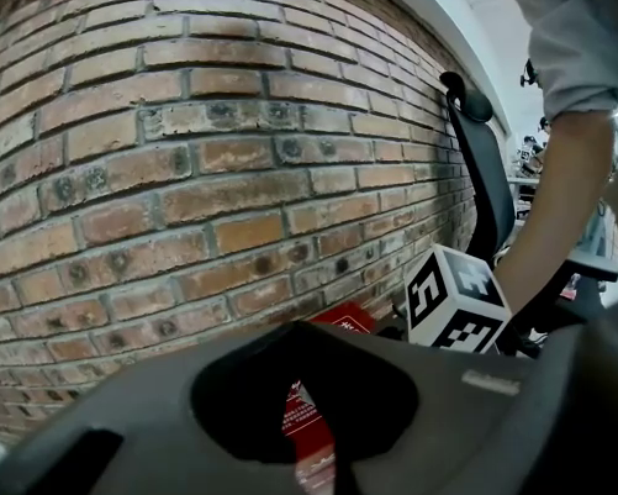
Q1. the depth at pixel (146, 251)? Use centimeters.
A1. Roughly 20.3 centimeters.

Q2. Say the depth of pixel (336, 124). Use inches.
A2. Roughly 12.5 inches.

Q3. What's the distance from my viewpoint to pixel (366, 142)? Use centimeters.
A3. Roughly 36.7 centimeters.

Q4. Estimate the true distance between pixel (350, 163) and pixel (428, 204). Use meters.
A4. Roughly 0.377 meters.

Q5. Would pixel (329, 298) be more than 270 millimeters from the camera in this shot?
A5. Yes.

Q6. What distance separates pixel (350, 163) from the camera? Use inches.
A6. Roughly 14.1 inches.

